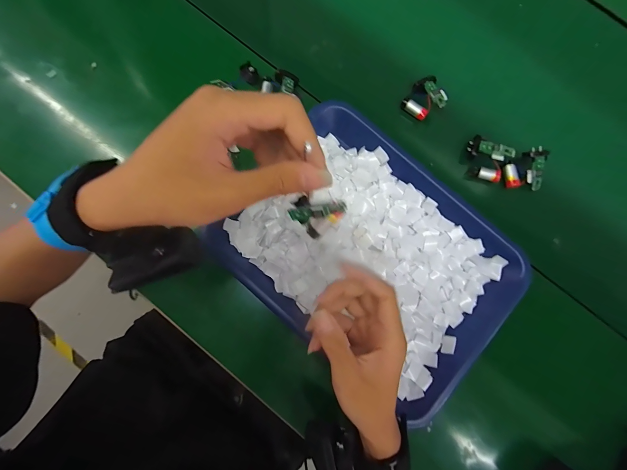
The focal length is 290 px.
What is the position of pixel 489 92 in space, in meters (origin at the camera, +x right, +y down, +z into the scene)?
(0.298, -0.242, 0.486)

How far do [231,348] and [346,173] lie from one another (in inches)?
11.94

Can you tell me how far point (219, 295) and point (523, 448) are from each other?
0.45 meters

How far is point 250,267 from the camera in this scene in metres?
0.34

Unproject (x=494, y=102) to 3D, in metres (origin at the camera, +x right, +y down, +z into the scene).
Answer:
(0.307, -0.225, 0.484)

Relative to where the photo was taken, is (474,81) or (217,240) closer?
(217,240)

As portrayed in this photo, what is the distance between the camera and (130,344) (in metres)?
0.41

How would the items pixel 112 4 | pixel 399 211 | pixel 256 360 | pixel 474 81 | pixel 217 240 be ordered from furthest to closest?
1. pixel 112 4
2. pixel 474 81
3. pixel 256 360
4. pixel 399 211
5. pixel 217 240

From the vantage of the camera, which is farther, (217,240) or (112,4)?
(112,4)

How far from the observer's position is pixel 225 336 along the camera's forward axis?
1.400 feet

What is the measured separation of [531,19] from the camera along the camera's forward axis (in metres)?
0.43

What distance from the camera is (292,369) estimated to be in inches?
16.73

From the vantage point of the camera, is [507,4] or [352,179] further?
[507,4]

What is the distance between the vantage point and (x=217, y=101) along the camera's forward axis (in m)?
0.14

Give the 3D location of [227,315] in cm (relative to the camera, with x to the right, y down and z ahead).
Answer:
(-12.9, 12.1, 43.2)

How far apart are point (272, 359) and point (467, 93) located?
21.81 inches

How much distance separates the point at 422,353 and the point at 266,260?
0.22 metres

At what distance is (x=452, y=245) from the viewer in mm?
364

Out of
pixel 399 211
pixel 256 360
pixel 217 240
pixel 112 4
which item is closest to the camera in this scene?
pixel 217 240

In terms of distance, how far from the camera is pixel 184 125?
14.6 cm

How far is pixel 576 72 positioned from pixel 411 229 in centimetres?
35.4

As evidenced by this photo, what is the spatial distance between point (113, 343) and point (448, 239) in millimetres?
498

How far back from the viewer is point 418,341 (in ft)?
1.12
